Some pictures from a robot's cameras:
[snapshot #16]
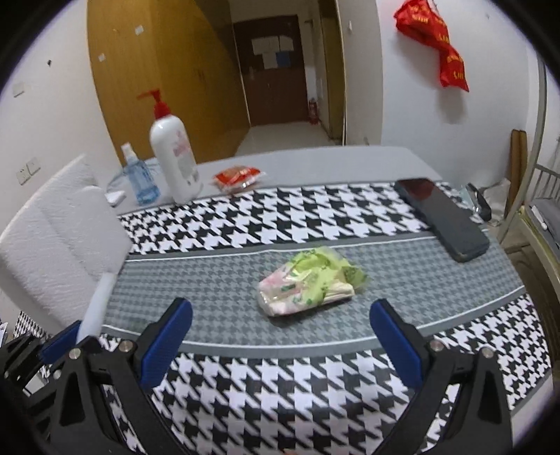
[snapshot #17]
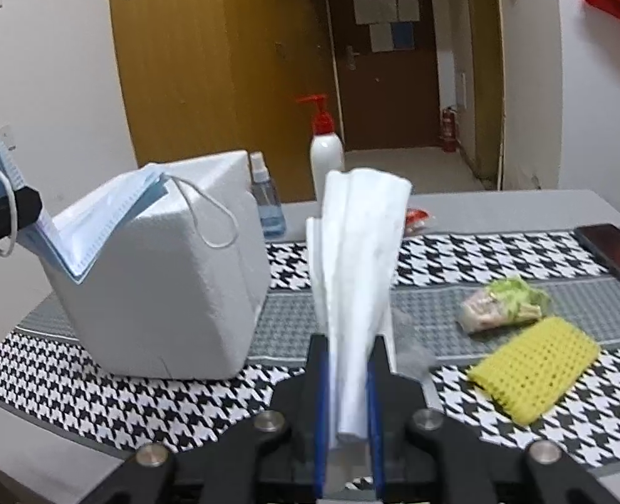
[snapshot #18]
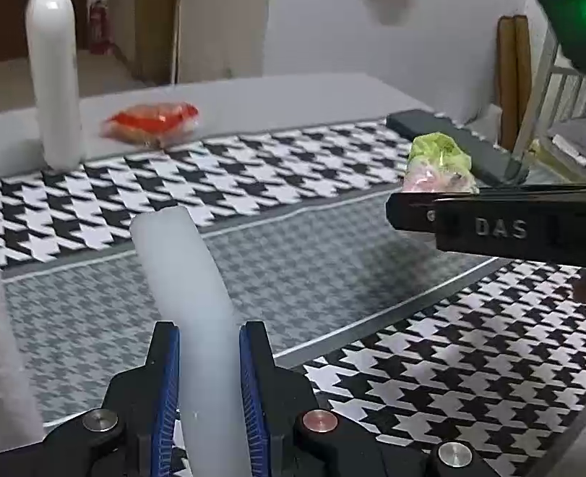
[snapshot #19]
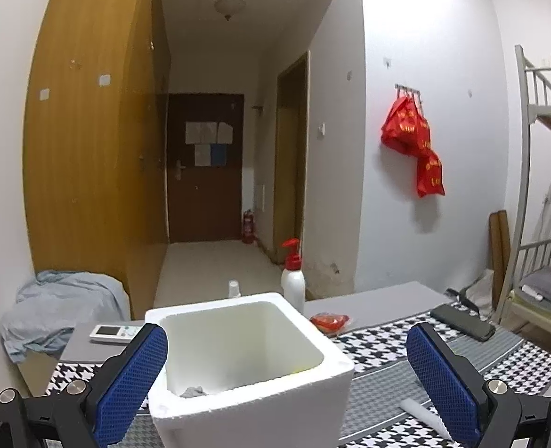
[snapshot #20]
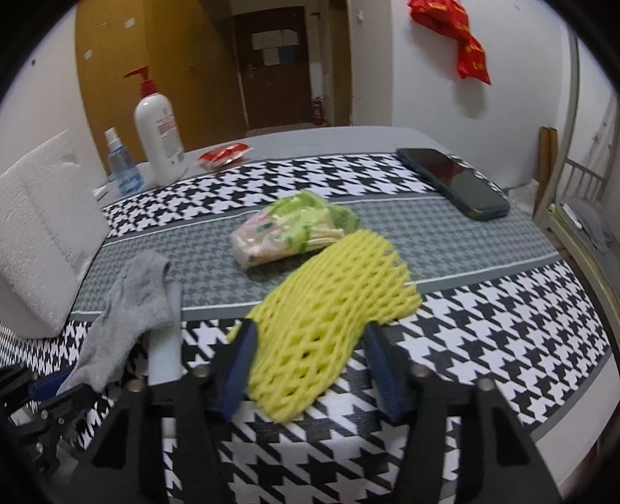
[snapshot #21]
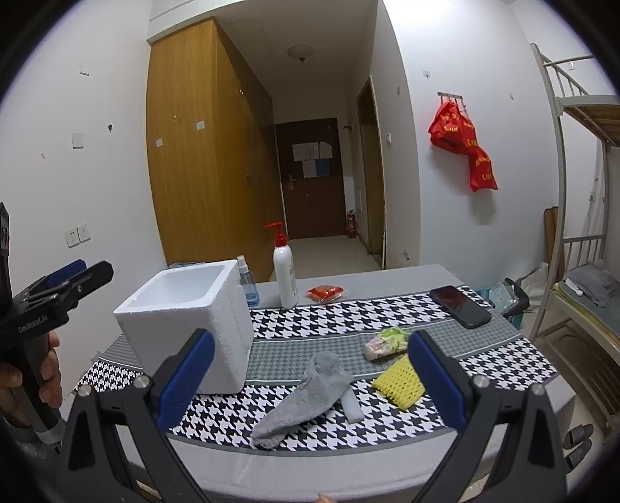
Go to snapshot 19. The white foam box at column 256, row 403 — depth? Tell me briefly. 18.7 centimetres, roughly.
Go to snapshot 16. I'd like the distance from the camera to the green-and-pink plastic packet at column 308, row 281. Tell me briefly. Maybe 16.2 centimetres.
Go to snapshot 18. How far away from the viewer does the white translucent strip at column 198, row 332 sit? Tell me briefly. Estimated at 12.6 centimetres.
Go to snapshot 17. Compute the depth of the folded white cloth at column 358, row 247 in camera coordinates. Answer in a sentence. The camera is 12.9 centimetres from the folded white cloth at column 358, row 247.
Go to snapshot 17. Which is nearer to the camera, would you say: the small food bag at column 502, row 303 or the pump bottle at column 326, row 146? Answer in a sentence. The nearer one is the small food bag.
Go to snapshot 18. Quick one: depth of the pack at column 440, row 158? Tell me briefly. 24.0 centimetres or so.
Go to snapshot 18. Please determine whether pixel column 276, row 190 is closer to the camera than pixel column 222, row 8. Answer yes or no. Yes.
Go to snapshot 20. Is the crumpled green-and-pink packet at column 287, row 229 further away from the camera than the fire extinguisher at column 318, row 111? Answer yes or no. No.
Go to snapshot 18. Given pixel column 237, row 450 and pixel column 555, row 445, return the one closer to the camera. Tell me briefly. Closer: pixel column 237, row 450
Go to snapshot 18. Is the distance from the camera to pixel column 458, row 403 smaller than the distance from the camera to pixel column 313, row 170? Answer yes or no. Yes.
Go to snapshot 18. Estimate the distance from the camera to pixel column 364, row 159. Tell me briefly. About 41.4 centimetres.
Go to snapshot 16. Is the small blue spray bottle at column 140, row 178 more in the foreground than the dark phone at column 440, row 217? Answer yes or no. No.
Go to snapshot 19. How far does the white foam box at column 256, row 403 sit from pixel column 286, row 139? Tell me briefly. Best guess: 289.2 centimetres.
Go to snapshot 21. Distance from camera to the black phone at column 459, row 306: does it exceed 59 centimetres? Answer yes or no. No.
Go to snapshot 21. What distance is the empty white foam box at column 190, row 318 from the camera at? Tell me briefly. 26.2 centimetres from the camera.
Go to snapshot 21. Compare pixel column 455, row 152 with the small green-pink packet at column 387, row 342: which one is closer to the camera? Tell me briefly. the small green-pink packet at column 387, row 342
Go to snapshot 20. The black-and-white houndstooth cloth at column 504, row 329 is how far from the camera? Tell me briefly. 11.4 centimetres, roughly.
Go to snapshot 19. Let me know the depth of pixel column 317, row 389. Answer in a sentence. Its depth is about 20.8 centimetres.
